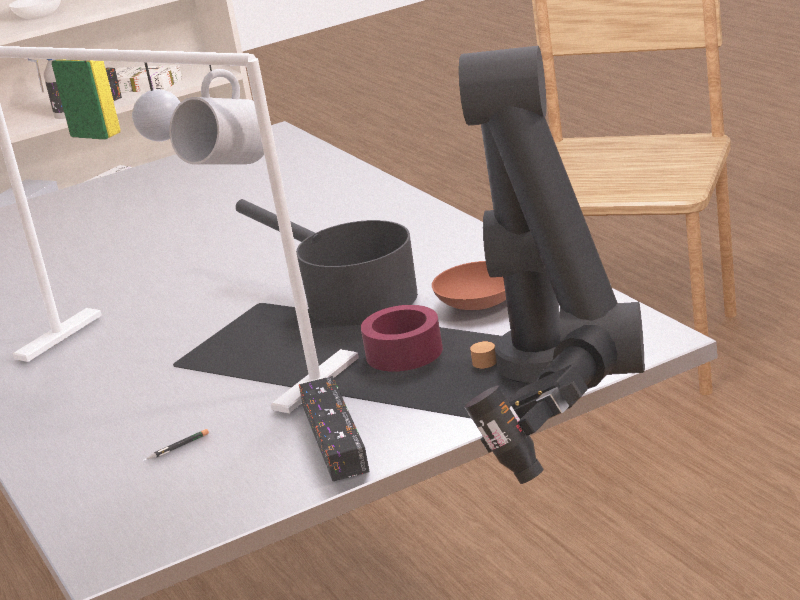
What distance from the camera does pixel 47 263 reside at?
2.62 meters

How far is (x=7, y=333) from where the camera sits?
2366 millimetres

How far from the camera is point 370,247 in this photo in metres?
2.32

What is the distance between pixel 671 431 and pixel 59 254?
1.34 m

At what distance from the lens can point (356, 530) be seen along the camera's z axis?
3046mm

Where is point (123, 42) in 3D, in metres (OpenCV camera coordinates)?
(-0.698, -0.650, 3.823)

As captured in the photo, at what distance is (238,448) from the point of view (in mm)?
1918

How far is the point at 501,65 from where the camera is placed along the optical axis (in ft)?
5.86

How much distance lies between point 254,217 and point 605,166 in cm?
125.5

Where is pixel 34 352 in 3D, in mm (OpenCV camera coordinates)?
(-545, 78, 2258)

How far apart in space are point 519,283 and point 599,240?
2.31m

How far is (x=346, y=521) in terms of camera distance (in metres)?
3.08

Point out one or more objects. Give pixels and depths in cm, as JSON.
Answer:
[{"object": "bowl", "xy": [469, 287], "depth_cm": 224.0}, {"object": "box", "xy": [334, 429], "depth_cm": 185.0}]

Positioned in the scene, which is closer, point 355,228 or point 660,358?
point 660,358

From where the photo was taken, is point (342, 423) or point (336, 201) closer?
point (342, 423)

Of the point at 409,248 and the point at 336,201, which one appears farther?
the point at 336,201

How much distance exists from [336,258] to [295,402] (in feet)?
1.28

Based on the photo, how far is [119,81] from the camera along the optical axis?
12.150 ft
